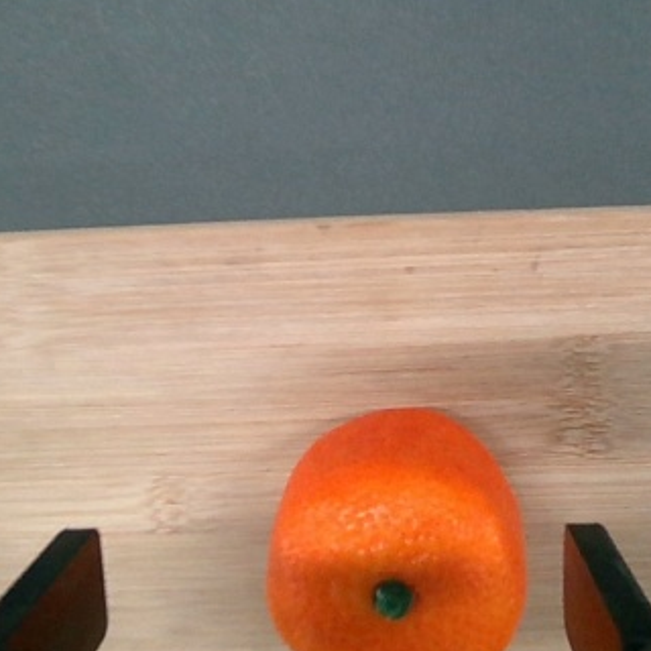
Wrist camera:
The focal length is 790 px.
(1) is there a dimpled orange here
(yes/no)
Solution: yes
